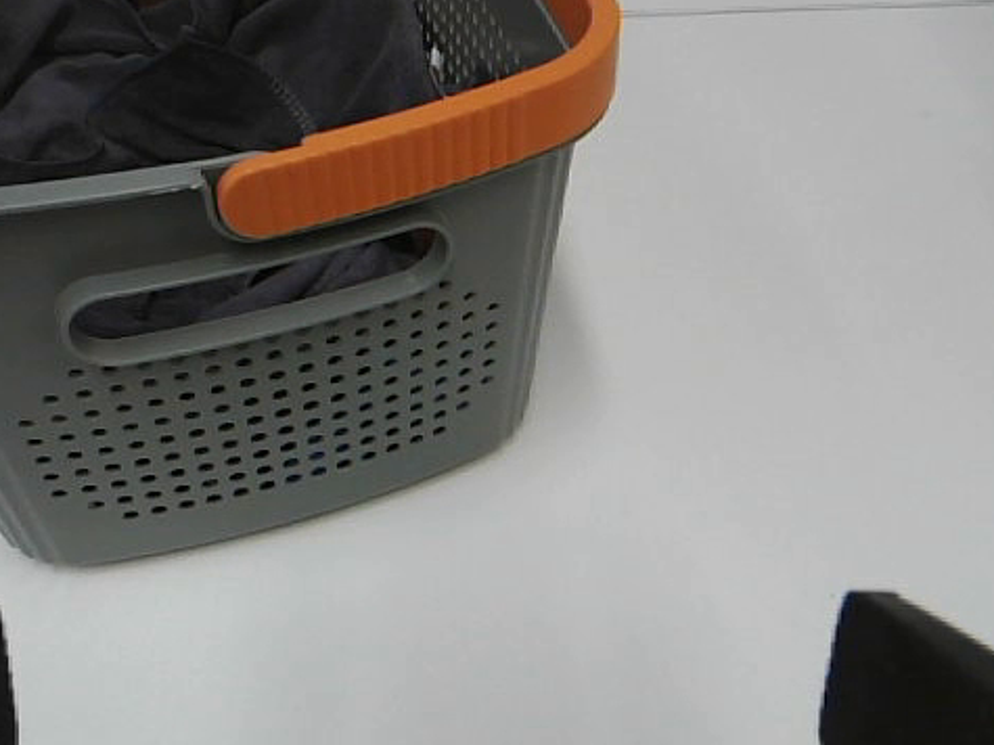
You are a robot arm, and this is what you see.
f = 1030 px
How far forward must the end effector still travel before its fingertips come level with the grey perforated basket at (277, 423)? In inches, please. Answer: about 9 in
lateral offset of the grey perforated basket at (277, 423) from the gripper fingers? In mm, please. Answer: left by 47 mm
